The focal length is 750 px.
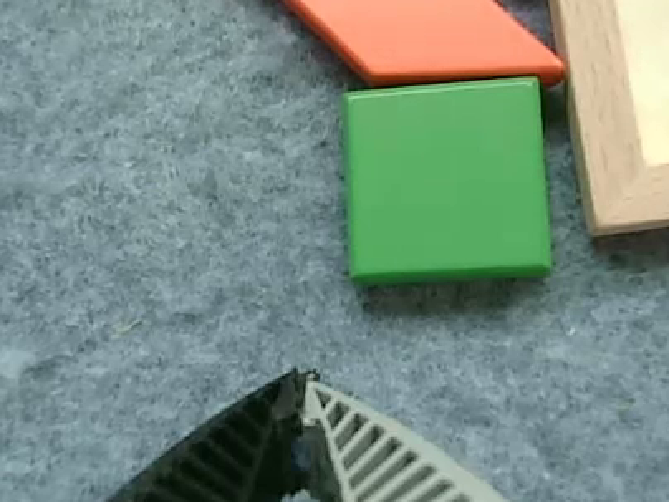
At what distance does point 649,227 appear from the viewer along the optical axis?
0.415 ft

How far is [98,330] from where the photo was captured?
0.483ft

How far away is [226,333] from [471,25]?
0.072 metres

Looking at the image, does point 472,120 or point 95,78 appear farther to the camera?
point 95,78

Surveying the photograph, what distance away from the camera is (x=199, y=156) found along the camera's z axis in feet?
0.491

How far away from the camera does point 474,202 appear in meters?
0.129

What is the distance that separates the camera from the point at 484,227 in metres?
0.128

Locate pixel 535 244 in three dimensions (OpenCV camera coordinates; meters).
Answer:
(0.034, -0.001, 0.126)

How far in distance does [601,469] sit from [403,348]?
0.040 metres

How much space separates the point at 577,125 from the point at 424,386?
0.176 ft

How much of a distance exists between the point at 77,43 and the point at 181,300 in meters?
0.059

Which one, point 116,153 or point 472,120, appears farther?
point 116,153

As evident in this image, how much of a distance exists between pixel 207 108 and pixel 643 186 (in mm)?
83

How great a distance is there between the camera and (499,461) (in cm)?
13.0

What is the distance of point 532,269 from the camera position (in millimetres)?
126

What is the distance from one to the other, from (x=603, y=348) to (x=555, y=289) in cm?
1.3

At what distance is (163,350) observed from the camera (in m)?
0.144

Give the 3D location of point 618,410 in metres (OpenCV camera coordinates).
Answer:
(0.049, 0.028, 0.128)

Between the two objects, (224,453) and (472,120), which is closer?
(224,453)

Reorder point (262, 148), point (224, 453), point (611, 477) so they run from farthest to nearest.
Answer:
point (262, 148)
point (611, 477)
point (224, 453)

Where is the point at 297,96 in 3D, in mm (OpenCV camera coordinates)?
(-7, -30, 148)

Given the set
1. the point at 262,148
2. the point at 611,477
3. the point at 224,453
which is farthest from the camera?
the point at 262,148

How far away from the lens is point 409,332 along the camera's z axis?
13.7 cm
